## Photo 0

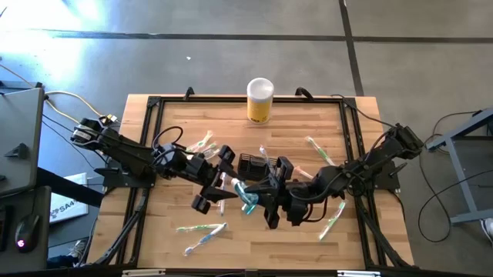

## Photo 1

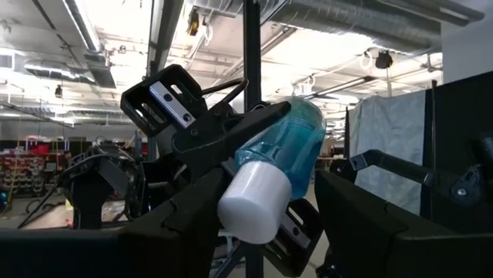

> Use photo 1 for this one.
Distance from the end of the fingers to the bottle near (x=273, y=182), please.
16 mm
